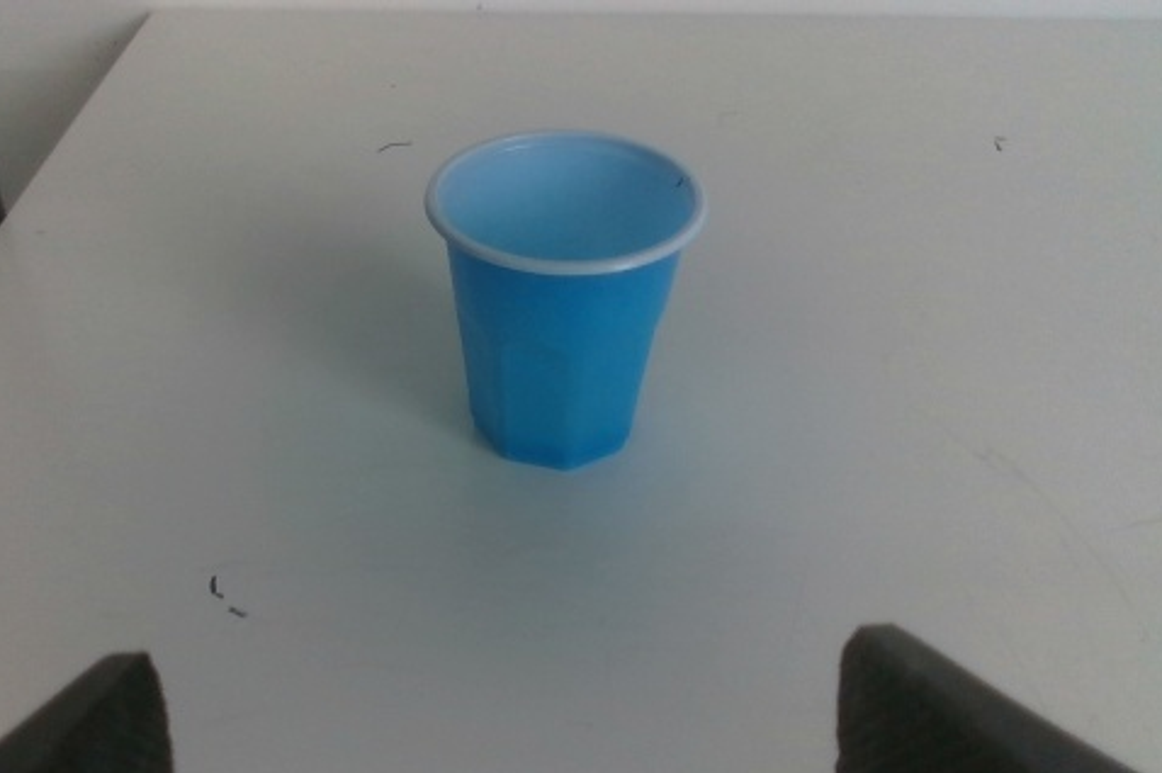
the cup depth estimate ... 269 millimetres
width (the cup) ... 58 millimetres
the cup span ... 91 millimetres
